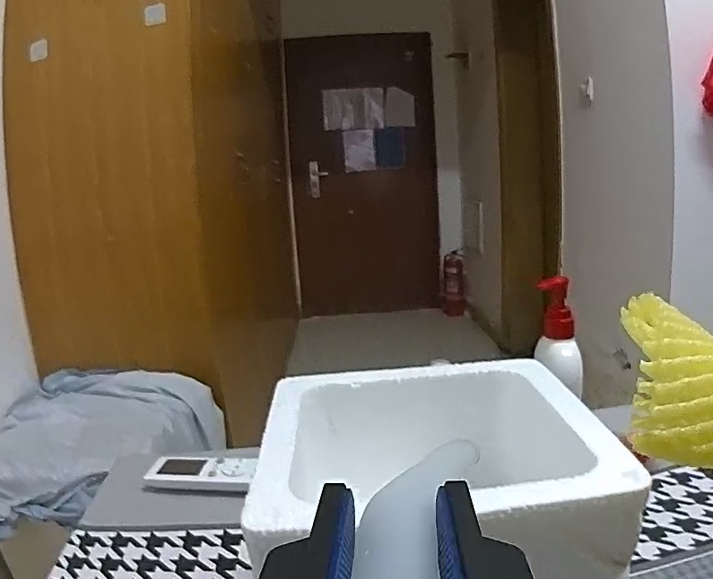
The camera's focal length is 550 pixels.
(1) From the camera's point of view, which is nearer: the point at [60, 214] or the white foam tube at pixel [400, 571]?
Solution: The white foam tube at pixel [400, 571]
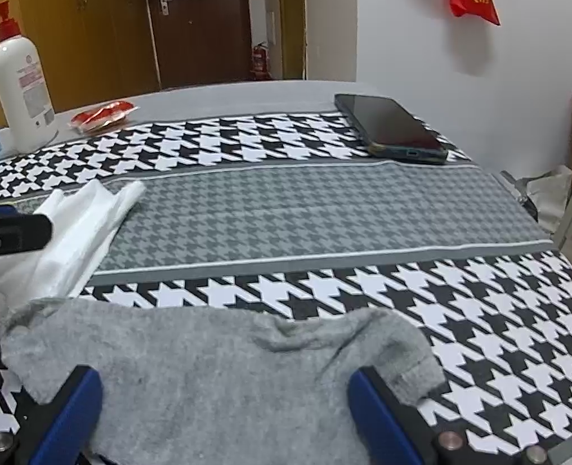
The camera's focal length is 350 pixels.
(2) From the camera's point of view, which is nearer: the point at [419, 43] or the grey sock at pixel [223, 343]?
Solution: The grey sock at pixel [223, 343]
